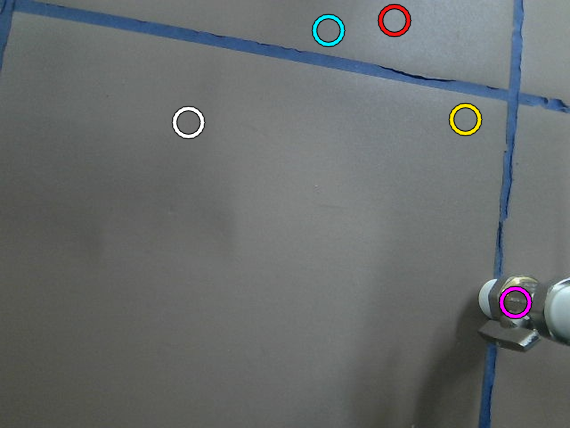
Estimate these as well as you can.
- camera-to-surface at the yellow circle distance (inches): 13
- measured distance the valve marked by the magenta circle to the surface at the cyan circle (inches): 10
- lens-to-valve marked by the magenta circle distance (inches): 11
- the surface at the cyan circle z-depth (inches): 13
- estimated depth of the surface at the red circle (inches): 13
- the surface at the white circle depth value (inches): 12
